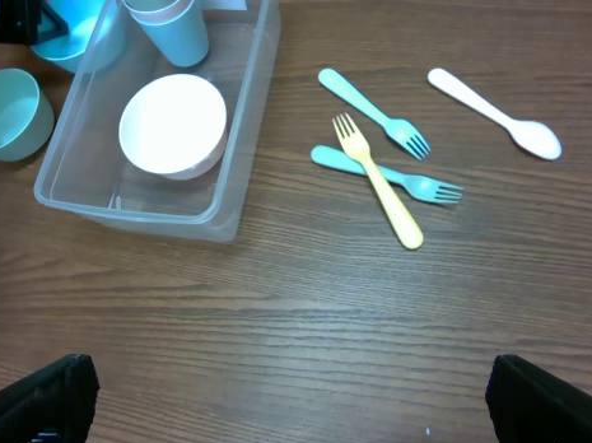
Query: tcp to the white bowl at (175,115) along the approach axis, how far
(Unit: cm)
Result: Approximately 39.2 cm.
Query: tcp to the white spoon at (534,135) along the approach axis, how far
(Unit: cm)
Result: Approximately 34.2 cm.
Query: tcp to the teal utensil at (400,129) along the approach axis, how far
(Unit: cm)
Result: Approximately 37.0 cm.
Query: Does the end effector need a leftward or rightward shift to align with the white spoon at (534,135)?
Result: It's right for the white spoon at (534,135).
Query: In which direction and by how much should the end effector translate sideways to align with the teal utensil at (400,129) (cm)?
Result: About 11.9 cm right.
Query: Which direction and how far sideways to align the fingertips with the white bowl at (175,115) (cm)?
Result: Something like 12.5 cm left.
